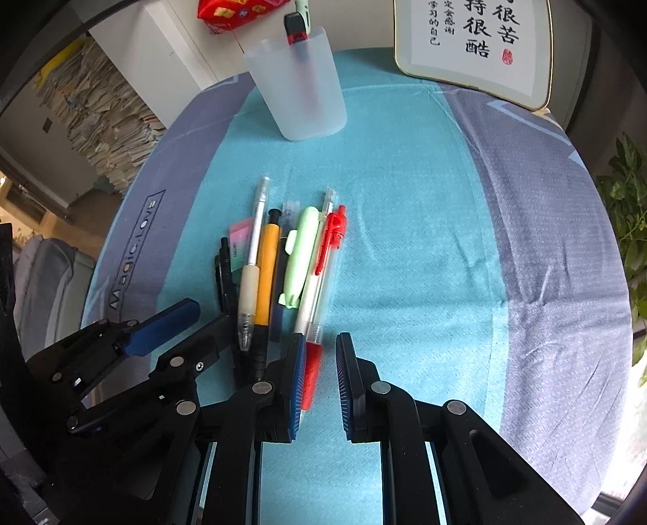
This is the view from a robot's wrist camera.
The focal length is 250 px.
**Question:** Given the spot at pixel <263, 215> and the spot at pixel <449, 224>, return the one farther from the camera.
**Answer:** The spot at pixel <263, 215>.

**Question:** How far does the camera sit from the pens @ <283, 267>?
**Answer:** Roughly 0.156m.

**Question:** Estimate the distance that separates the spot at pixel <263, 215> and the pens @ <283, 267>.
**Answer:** Roughly 0.044m.

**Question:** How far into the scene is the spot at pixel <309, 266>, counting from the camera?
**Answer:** Roughly 0.147m.

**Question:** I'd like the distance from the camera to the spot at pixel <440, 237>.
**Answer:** Roughly 0.141m.

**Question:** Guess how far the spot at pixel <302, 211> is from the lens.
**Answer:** Roughly 0.173m.

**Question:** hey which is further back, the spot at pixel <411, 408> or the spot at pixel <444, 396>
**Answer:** The spot at pixel <444, 396>.

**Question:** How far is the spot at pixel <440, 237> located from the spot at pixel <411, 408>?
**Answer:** Roughly 0.110m.

